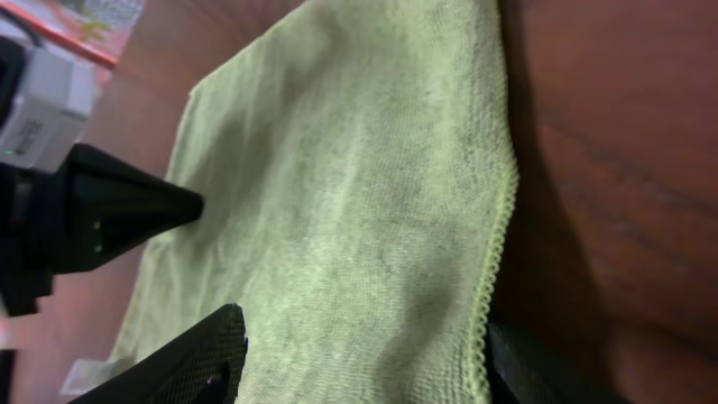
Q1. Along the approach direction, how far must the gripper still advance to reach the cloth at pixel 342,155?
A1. I'd say 0.092 metres.

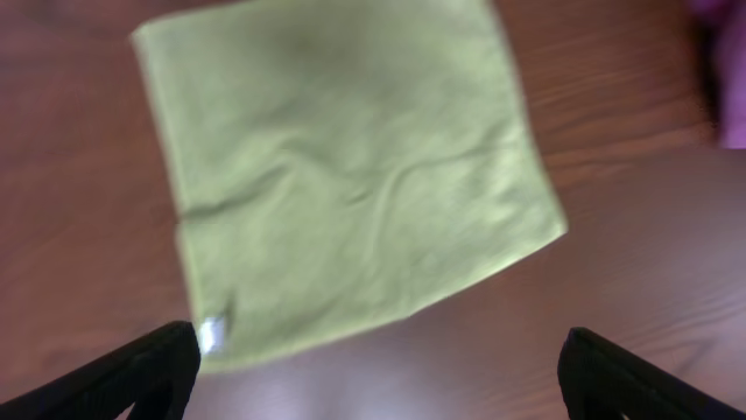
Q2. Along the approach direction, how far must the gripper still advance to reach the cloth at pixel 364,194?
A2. I'd say 0.214 metres.

